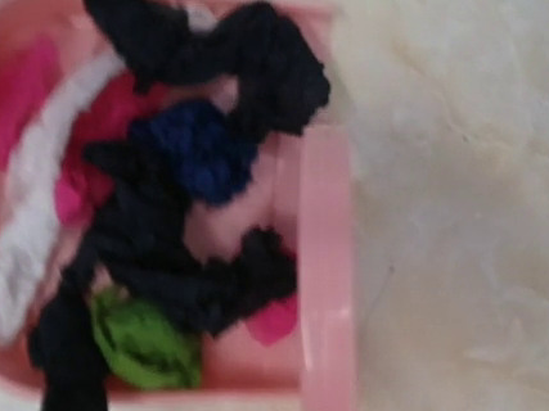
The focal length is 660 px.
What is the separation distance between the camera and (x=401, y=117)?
0.797 ft

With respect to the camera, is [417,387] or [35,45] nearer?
[35,45]

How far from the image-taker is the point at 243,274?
0.215 m

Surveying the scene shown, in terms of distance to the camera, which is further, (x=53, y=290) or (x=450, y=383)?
(x=450, y=383)

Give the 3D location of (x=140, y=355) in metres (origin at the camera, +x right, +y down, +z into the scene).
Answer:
(-0.043, 0.048, 0.207)

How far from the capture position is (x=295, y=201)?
0.237 meters

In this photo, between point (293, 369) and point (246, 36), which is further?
point (293, 369)

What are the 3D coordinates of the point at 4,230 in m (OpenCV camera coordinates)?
(-0.089, 0.008, 0.208)

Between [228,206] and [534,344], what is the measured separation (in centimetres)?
13.5

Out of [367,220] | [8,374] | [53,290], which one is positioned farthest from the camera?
[367,220]

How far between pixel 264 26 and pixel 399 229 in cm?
9.0

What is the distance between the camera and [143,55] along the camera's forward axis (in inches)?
7.61

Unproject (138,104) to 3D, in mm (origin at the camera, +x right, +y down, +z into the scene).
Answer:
(-46, -34, 219)

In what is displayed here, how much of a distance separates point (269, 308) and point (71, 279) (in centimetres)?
6.8

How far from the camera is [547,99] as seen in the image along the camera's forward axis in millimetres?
248

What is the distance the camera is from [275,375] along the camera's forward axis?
23.5cm

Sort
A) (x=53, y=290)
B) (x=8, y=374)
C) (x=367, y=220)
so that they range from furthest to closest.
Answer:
(x=367, y=220) > (x=53, y=290) > (x=8, y=374)

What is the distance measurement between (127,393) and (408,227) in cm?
11.8

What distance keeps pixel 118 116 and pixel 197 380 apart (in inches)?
3.65

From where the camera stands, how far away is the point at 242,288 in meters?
0.210

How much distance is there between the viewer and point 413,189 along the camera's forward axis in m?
0.244

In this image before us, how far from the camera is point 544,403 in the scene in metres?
0.251

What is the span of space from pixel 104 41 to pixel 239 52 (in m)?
0.048
